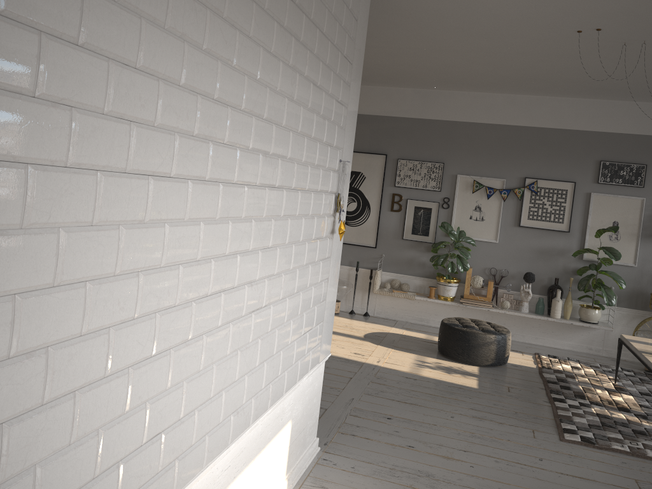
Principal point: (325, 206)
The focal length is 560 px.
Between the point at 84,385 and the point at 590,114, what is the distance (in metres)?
6.74

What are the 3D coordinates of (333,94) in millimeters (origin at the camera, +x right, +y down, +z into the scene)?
(40, -559, 2824)

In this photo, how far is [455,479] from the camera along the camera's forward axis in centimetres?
324

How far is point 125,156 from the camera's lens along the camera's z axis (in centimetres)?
128

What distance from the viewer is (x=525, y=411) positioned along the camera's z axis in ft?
14.7

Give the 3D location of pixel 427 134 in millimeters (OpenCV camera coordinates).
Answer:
(1302, -915, 7222)

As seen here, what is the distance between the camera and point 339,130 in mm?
2990

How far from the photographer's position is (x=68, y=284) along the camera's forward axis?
117 cm

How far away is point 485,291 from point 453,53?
312 cm

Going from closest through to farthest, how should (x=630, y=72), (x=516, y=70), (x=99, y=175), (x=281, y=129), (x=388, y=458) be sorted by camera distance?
(x=99, y=175)
(x=281, y=129)
(x=388, y=458)
(x=630, y=72)
(x=516, y=70)

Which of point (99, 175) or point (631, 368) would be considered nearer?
point (99, 175)

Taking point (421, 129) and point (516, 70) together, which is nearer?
point (516, 70)

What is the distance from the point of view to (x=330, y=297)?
324 centimetres

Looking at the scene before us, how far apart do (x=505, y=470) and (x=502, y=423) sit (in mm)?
774

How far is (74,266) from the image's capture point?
1.16m

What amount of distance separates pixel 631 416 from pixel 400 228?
135 inches

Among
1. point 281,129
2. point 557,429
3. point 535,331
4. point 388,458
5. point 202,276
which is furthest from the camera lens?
point 535,331

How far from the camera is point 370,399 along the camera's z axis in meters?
4.35

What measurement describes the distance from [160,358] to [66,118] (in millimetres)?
732

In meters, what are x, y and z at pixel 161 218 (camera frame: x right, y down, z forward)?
(-0.43, 0.03, 1.45)

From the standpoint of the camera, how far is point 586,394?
16.4 feet

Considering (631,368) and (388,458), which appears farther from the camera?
(631,368)

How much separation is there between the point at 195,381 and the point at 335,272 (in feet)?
5.32
